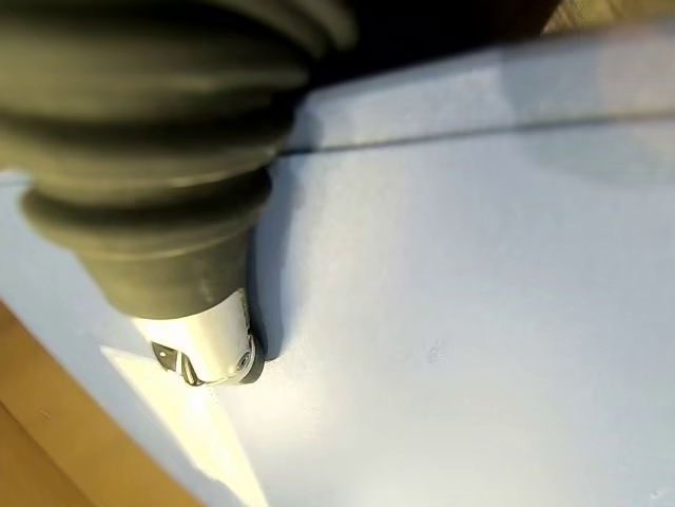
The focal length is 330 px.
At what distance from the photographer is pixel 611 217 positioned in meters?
0.041

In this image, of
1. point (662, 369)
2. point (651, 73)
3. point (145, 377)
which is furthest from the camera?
point (145, 377)

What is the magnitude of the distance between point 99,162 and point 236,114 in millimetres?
18

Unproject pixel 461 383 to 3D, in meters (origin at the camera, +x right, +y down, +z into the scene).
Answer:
(0.031, 0.025, 0.073)

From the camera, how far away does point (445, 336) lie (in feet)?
0.222

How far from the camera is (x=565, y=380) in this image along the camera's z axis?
0.200 feet

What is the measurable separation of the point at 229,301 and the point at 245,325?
0.018m

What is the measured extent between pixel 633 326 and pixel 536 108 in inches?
1.45

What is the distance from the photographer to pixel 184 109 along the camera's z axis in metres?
0.038

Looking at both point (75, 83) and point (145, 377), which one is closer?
point (75, 83)

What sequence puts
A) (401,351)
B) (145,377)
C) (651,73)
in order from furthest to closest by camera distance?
(145,377) → (401,351) → (651,73)

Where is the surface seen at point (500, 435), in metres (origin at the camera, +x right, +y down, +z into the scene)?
(0.042, 0.038, 0.077)

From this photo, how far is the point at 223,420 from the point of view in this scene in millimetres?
157

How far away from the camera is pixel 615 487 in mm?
72

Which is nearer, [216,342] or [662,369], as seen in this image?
[662,369]

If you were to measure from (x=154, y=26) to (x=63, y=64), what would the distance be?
0.011 m

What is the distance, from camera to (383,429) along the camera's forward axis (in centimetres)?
10.5

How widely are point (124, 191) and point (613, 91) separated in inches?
2.25

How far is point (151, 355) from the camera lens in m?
0.151

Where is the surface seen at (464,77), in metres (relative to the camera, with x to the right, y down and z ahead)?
(0.016, -0.022, 0.038)

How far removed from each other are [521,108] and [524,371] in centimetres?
4.9

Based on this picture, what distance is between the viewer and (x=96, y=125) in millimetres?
39

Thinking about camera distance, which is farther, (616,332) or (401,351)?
(401,351)
